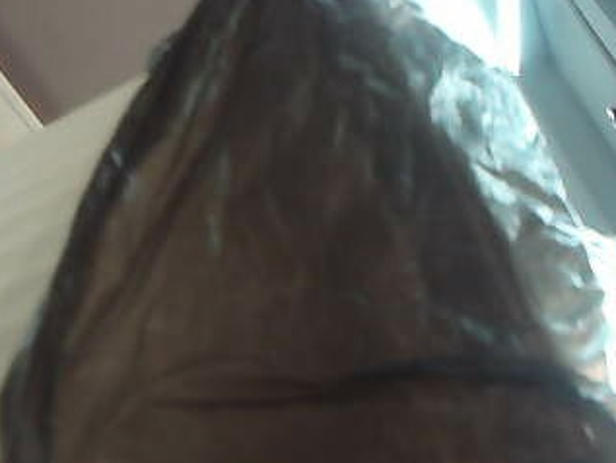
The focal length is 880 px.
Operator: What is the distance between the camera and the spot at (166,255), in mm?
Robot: 135
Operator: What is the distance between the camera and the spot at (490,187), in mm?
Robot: 139
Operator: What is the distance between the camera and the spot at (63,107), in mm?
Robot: 741
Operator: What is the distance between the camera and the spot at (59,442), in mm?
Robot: 120
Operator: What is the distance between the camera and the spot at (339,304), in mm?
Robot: 129
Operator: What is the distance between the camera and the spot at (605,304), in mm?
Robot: 142
